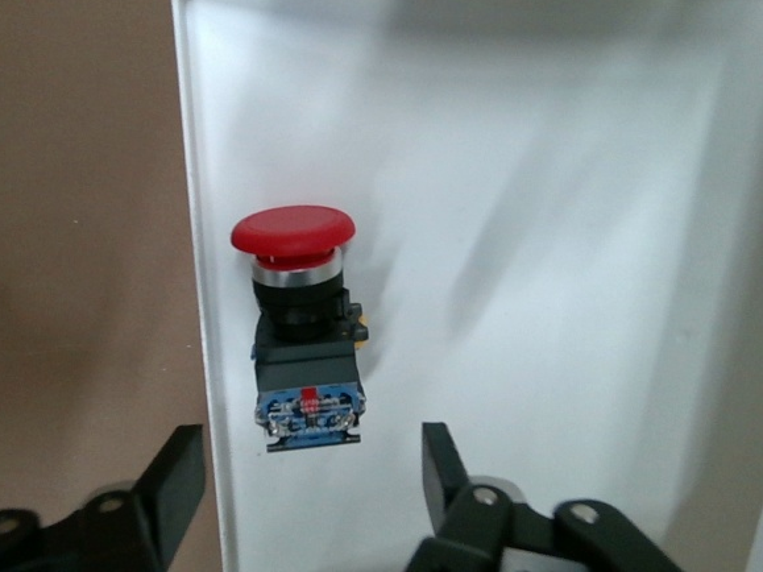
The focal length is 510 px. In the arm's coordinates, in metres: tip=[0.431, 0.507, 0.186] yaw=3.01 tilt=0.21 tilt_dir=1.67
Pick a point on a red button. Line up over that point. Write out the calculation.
Red button: pixel (302, 323)
Spot straight below the gripper: (312, 327)
Offset right in the picture ≈ -0.005 m
Offset up in the picture ≈ 0.002 m
Picture right, in the arm's axes = (cos(yaw), sin(yaw)) = (cos(3.01), sin(3.01)) = (-0.991, 0.131)
Picture up, in the arm's axes = (-sin(yaw), cos(yaw)) = (-0.131, -0.991)
Move = offset right × picture right + offset up × picture up = -0.005 × (-0.991, 0.131) + 0.002 × (-0.131, -0.991) = (0.005, -0.003) m
Target = tip + move = (0.431, 0.507) + (0.005, -0.003) = (0.436, 0.504) m
Distance to move = √(0.005² + (-0.003)²) = 0.006 m
Lined up before moving (within 0.02 m)? 0.006 < 0.02, so yes
